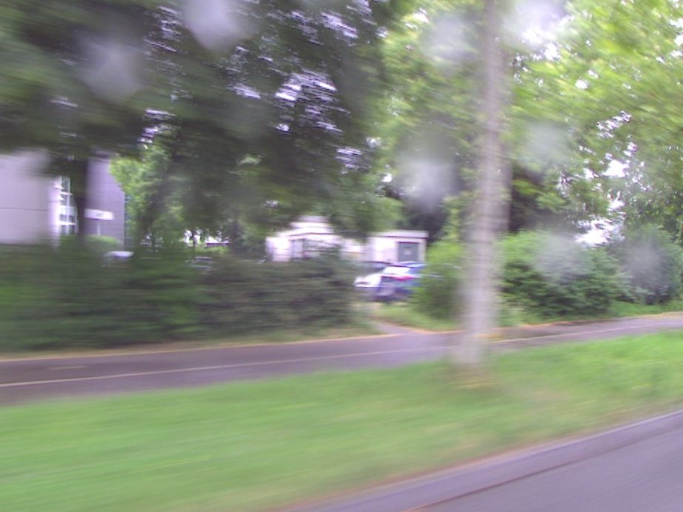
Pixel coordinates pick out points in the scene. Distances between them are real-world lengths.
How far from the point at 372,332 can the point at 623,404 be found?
28.7ft

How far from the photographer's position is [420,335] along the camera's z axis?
1665cm

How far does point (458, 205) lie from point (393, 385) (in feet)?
73.5

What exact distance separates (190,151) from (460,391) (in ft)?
26.3

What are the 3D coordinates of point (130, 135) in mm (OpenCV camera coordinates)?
(-3513, -1919, 12127)

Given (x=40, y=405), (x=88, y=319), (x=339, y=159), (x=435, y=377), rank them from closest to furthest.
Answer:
(x=40, y=405) < (x=435, y=377) < (x=88, y=319) < (x=339, y=159)

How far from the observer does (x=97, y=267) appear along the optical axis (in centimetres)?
1265

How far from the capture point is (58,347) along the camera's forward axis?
11.6 metres

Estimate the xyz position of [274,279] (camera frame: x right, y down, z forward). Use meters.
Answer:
(-1.50, 0.51, 16.27)

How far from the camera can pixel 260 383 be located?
8405mm

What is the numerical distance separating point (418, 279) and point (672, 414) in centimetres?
1209

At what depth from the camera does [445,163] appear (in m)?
14.7

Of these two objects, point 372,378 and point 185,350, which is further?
point 185,350

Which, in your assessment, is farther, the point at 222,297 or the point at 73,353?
the point at 222,297

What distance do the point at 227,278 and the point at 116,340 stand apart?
2751 mm

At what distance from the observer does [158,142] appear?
14198mm

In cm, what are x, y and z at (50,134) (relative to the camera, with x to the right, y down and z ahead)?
(-476, -191, 1182)

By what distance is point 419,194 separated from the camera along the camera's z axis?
3636 centimetres

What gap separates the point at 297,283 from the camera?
1600 cm

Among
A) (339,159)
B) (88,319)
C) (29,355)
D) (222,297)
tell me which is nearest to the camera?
(29,355)

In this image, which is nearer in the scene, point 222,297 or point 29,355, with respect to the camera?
point 29,355

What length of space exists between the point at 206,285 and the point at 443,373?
7.85 metres

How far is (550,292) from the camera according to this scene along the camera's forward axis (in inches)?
950
